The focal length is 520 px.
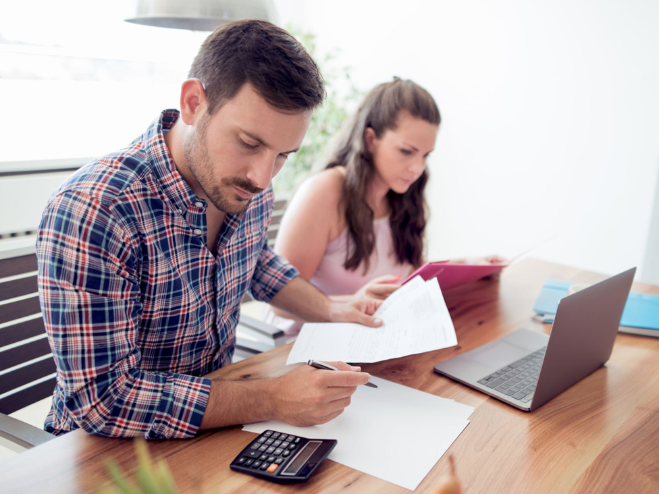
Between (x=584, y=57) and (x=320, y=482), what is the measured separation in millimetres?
2608

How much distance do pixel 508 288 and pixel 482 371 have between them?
0.60 metres

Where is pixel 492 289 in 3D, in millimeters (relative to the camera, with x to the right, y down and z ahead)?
(490, 127, 1551)

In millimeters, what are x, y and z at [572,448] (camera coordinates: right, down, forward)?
(379, 314, 800)

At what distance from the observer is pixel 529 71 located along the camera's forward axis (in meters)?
2.80

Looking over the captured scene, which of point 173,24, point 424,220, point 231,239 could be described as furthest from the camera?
point 424,220

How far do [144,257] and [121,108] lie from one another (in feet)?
6.84

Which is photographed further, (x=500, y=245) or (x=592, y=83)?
(x=500, y=245)

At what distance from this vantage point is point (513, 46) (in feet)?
9.35

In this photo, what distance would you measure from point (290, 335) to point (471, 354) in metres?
0.57

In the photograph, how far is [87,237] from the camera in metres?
0.80

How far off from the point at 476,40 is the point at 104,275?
2.80 m

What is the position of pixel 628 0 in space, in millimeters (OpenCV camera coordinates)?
(1392, -1150, 2388)

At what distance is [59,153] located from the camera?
98.6 inches

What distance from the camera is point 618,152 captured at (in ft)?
8.31

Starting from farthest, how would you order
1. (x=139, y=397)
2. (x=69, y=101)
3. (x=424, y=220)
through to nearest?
1. (x=69, y=101)
2. (x=424, y=220)
3. (x=139, y=397)

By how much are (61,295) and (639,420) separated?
3.19 feet

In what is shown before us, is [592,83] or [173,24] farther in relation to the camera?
[592,83]

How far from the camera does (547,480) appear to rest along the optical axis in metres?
0.72

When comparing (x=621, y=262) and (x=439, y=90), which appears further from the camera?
(x=439, y=90)

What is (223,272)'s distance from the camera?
42.5 inches

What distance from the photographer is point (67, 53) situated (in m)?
2.44

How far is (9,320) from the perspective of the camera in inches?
45.3
